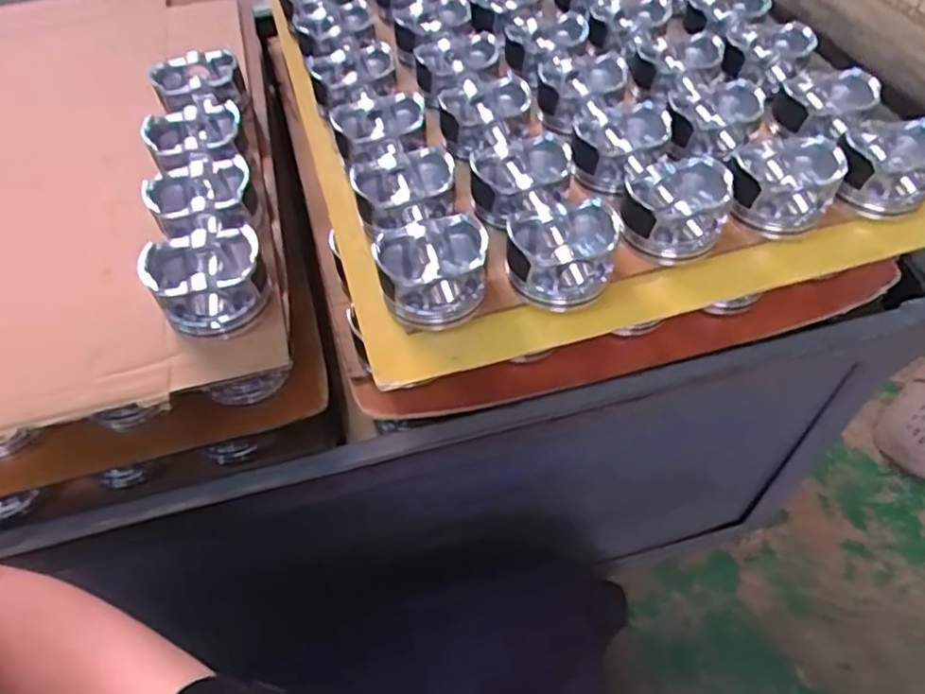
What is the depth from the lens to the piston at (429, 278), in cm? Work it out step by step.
Edges: (371, 251), (488, 251)
True size across the view ~ 9.0 cm
Size in the image = 488 - 371 = 117 px
Focal length ~ 680 px
Depth = focal length * true size / size in the image = 680 * 9.0 / 117 = 52.3 cm
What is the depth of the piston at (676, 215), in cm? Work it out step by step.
Edges: (619, 209), (731, 208)
True size across the view ~ 9.3 cm
Size in the image = sqrt((731 - 619)**2 + (209 - 208)**2) = 112 px
Depth = focal length * true size / size in the image = 680 * 9.3 / 112 = 56.5 cm
